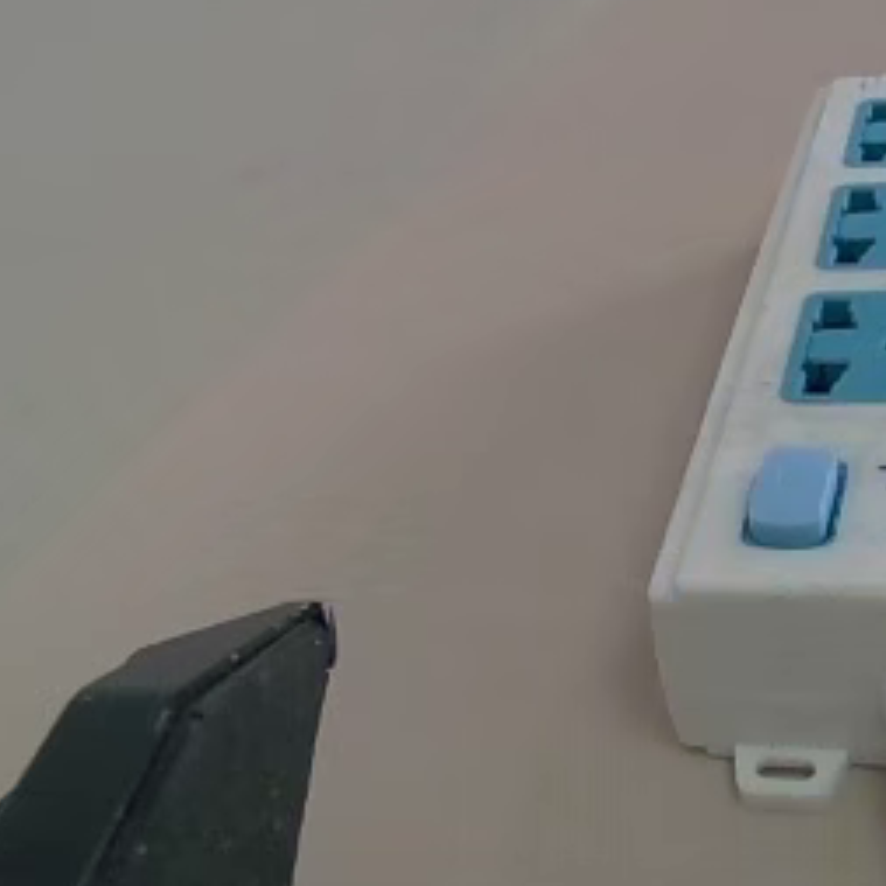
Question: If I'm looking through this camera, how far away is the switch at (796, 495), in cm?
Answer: 18.1

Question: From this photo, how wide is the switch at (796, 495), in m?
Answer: 0.011

